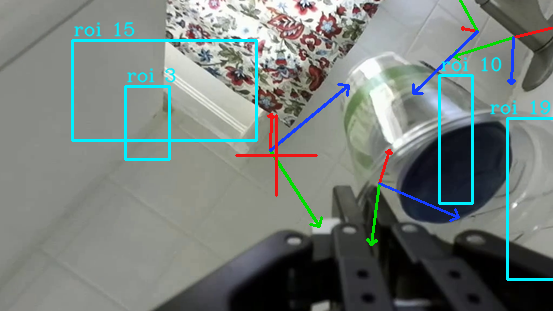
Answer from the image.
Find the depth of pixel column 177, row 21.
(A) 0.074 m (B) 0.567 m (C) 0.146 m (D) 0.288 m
B
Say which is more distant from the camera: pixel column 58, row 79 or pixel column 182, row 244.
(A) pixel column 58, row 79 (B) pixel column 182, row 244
B
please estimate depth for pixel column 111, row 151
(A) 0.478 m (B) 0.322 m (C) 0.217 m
A
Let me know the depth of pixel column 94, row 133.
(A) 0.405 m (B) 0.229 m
A
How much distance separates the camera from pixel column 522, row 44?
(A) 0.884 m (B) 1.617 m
A
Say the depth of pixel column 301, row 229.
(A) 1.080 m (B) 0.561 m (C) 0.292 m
B
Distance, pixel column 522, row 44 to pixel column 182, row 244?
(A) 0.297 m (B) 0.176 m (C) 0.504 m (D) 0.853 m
D
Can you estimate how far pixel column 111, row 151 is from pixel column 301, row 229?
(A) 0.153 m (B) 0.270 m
B
